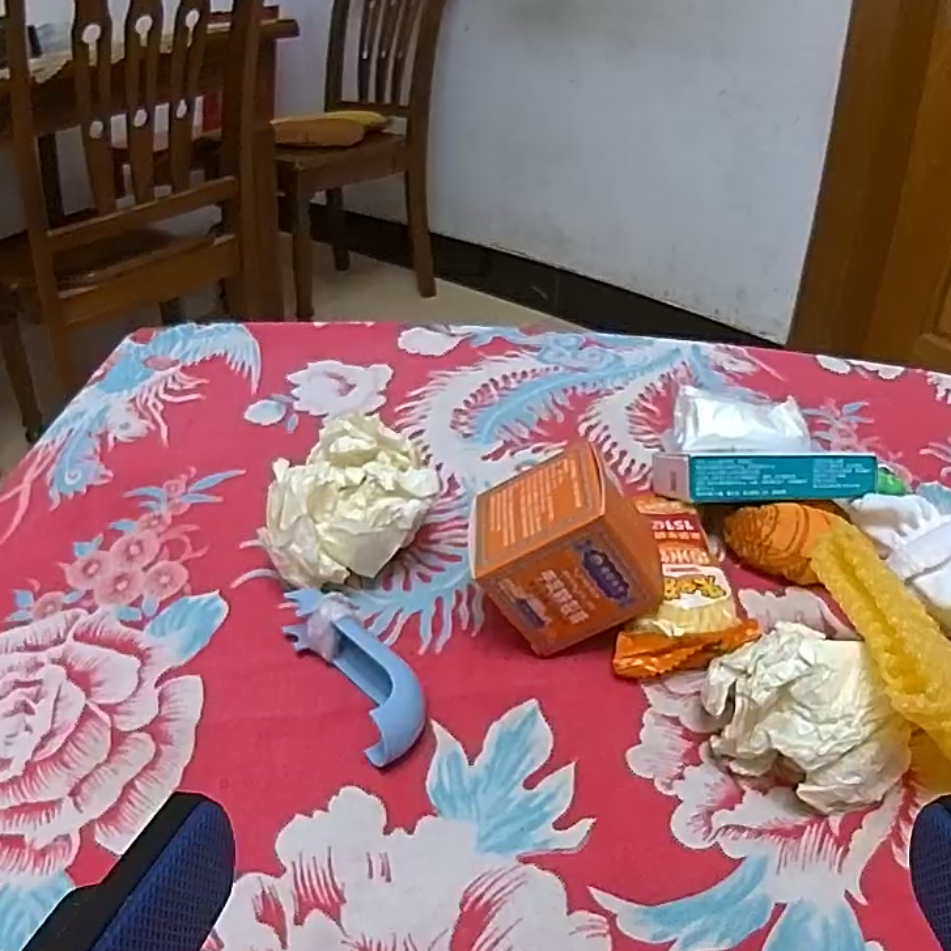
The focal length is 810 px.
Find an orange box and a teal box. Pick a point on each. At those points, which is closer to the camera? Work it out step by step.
Orange box: pixel (565, 553), depth ≈ 25.4 cm
Teal box: pixel (739, 478), depth ≈ 32.7 cm
Comparison: 25.4 < 32.7
Closer: orange box
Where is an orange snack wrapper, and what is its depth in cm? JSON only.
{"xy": [696, 624], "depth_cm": 27.7}
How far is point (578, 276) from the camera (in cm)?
181.6
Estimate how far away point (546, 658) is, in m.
0.28
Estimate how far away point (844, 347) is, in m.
1.61
